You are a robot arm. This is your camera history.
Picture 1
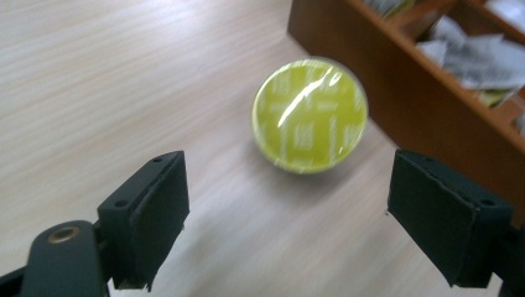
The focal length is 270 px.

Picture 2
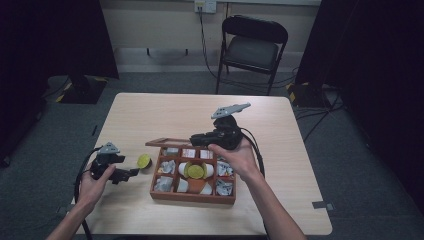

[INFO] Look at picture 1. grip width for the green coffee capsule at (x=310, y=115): 0.06 m.
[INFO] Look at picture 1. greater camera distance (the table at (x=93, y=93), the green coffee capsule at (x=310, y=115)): The table.
